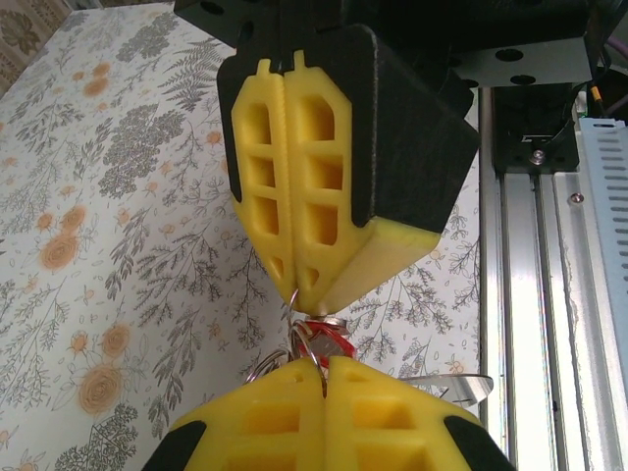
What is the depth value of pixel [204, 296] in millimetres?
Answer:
about 355 millimeters
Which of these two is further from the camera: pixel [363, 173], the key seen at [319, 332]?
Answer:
the key seen at [319, 332]
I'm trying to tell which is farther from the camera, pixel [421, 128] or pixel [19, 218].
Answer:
pixel [19, 218]
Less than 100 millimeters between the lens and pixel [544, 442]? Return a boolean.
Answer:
false
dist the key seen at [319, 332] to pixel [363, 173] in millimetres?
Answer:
about 51 millimeters
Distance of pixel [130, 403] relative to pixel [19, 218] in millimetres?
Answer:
about 293 millimeters
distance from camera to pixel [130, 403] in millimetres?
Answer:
about 318 millimeters
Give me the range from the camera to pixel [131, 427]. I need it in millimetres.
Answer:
about 308 millimeters
